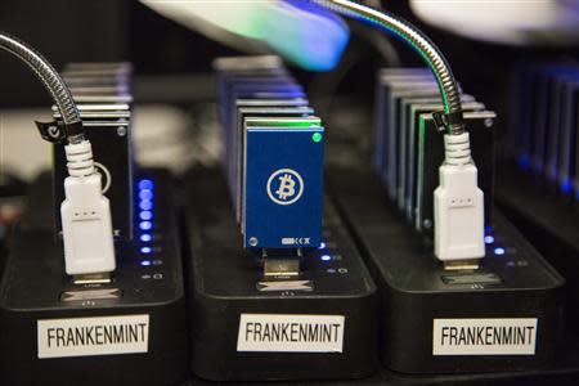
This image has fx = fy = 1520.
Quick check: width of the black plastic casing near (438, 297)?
Edge to edge, the black plastic casing near (438, 297) spans 60 millimetres.
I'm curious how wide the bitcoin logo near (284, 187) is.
A gripper closing on the bitcoin logo near (284, 187) needs an opening of about 12 millimetres.
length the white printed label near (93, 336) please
At its longest, the white printed label near (93, 336) measures roughly 34 millimetres.
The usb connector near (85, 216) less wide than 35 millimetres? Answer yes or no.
yes
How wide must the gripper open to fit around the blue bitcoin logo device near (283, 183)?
The true width of the blue bitcoin logo device near (283, 183) is 25 millimetres.
